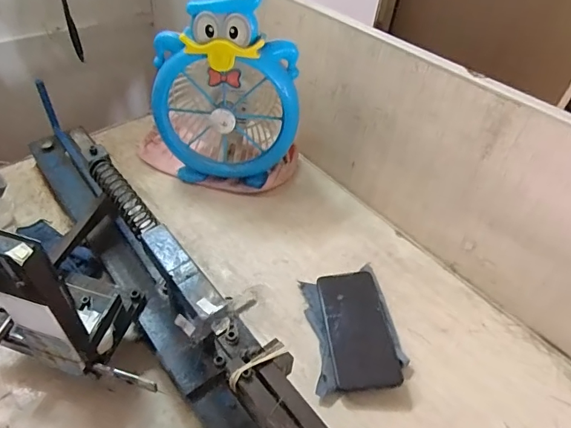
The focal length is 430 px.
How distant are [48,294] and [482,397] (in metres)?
0.50

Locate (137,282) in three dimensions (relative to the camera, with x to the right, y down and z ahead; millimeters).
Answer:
(-194, 89, 547)

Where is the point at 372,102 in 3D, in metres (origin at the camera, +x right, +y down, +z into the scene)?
(0.130, -0.167, 0.653)

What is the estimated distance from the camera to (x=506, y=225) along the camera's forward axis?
1.853ft

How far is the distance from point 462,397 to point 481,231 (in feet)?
0.70

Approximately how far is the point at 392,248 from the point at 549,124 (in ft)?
0.91

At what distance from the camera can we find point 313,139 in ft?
2.55

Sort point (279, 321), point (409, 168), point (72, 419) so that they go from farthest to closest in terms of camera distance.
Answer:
point (409, 168), point (279, 321), point (72, 419)

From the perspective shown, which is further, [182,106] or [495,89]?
[182,106]

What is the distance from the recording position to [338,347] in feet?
1.77

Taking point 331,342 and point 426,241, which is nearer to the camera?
point 331,342

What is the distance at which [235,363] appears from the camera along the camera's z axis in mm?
359

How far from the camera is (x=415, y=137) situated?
0.62 metres

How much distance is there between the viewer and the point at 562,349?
57.6 centimetres

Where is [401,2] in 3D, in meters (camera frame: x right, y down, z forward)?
(0.429, -0.791, 1.633)

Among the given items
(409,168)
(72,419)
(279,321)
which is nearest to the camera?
(72,419)

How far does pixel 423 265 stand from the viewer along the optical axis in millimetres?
661

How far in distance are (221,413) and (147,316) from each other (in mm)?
144

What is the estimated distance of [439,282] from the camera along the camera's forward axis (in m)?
0.64

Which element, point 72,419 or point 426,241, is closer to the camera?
point 72,419

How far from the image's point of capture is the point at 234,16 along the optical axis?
565mm

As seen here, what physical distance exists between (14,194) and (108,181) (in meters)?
0.32

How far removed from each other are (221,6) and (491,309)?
1.800 ft
